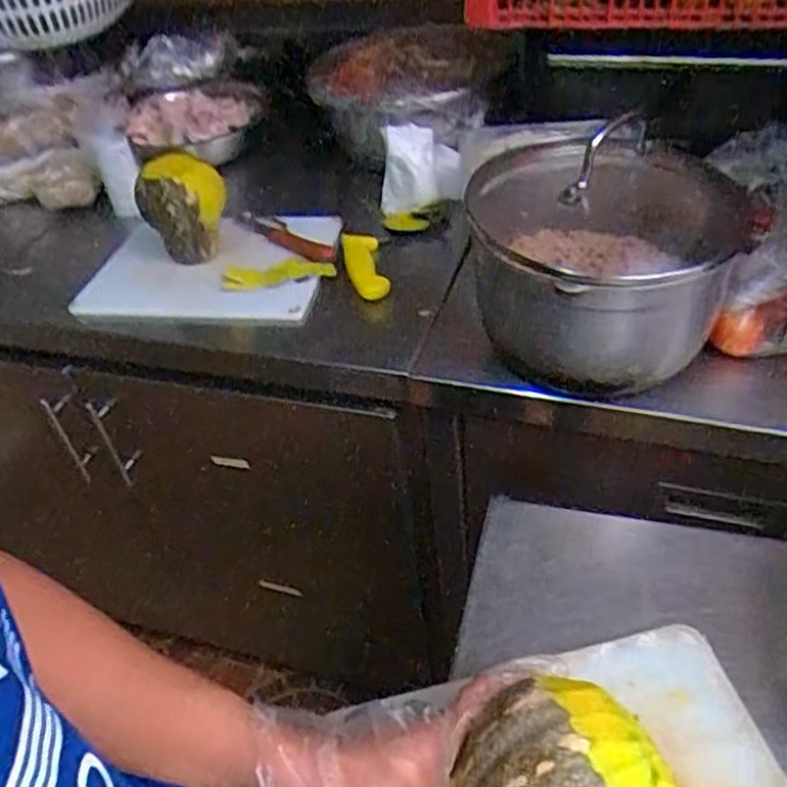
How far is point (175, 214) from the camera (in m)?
0.797
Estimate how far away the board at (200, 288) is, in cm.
85.3
